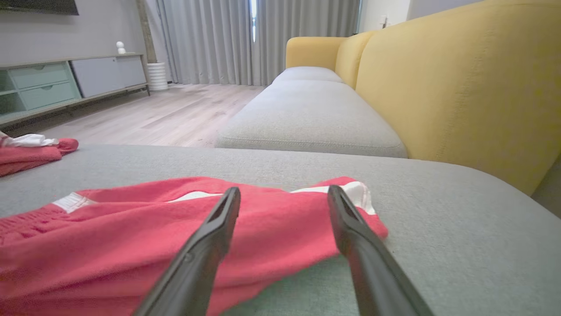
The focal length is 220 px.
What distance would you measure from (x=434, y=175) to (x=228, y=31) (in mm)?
3795

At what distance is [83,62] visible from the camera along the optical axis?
185.9 cm

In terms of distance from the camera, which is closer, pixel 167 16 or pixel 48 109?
pixel 48 109

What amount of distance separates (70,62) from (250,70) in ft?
7.518

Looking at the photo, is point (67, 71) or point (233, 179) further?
point (67, 71)

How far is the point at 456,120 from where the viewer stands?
18.97 inches

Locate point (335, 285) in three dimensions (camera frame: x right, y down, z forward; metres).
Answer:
(0.046, 0.093, 0.181)

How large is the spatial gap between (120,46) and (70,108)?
3.077 ft

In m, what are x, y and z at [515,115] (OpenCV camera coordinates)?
(0.501, -0.128, 0.435)

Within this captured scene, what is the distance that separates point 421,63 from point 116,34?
339.6 centimetres

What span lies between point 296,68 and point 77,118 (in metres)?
2.204

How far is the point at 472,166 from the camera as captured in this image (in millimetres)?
505

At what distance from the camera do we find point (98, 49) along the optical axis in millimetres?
2351

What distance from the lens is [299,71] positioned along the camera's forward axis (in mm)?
2011

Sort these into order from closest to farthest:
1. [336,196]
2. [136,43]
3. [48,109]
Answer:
[336,196], [48,109], [136,43]

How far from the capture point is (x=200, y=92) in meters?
2.972

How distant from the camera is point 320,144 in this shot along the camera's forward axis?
585 millimetres

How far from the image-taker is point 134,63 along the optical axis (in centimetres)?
246.1

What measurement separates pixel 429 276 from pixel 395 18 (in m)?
2.067

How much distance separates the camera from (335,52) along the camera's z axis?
95.65 inches

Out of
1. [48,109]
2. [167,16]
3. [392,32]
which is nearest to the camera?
[392,32]

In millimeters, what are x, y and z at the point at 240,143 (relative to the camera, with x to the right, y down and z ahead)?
(-113, -90, 607)

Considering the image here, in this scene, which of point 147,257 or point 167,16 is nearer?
point 147,257
